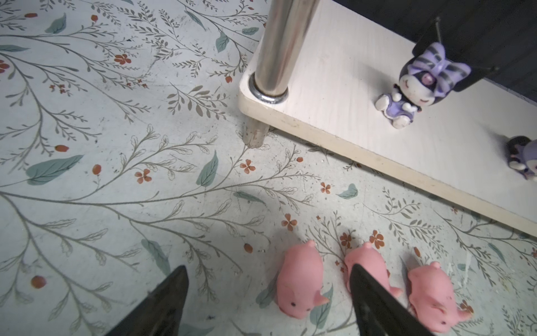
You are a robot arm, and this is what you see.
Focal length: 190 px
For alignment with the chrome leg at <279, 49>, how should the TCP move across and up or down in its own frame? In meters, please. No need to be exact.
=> Move the gripper 0.01 m to the right and 0.10 m up.
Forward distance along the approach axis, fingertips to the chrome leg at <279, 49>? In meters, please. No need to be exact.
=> Looks like 0.06 m.
